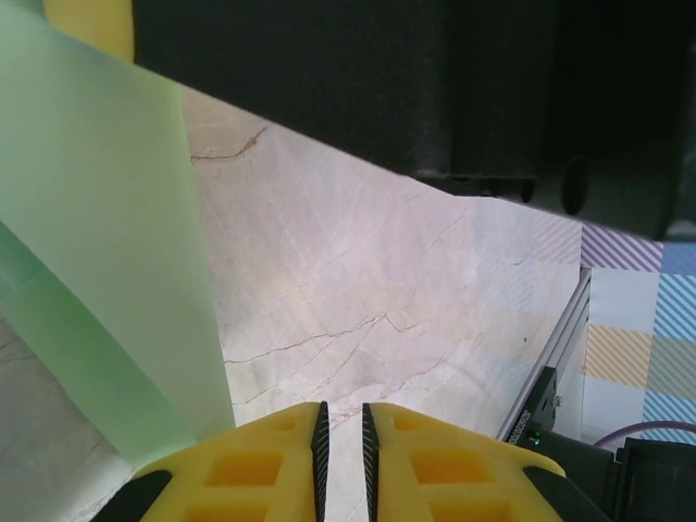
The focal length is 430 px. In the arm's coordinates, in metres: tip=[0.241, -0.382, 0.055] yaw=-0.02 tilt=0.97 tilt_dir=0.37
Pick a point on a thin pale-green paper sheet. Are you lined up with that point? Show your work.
Thin pale-green paper sheet: pixel (104, 269)
Going straight down, the gripper lands at: (235, 384)
Gap right in the picture ~ -0.034 m
Gap up in the picture ~ 0.035 m
Picture right, in the arm's axes = (cos(yaw), sin(yaw)) = (cos(-0.02), sin(-0.02)) = (1.000, -0.020)
Picture up, in the arm's axes = (-sin(yaw), cos(yaw)) = (0.020, 1.000)
Move = gap right * picture right + gap up * picture up = -0.034 * (1.000, -0.020) + 0.035 * (0.020, 1.000) = (-0.033, 0.036) m
Target = tip + move = (0.241, -0.382) + (-0.033, 0.036) = (0.208, -0.346) m
Distance to move = sqrt((-0.033)**2 + 0.036**2) = 0.049 m
Lined up (within 0.02 m)? 0.049 >= 0.02, so no
